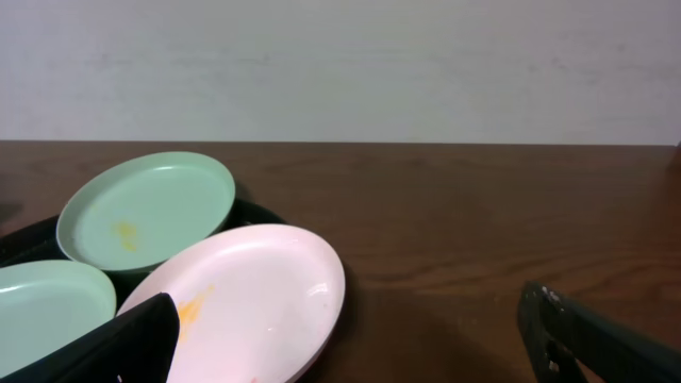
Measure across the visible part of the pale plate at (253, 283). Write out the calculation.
True size: about 17.8 cm
Edge pixels: (123, 303), (341, 303)
Apparent size = 341 - 123 = 218 px
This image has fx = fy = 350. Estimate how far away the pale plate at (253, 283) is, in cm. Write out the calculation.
Distance from the camera = focal length * true size / apparent size = 350 * 17.8 / 218 = 28.6 cm
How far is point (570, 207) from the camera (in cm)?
42.9
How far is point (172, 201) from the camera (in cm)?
40.9
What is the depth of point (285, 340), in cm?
25.2
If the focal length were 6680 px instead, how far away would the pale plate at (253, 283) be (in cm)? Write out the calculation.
Distance from the camera = focal length * true size / apparent size = 6680 * 17.8 / 218 = 545.4 cm
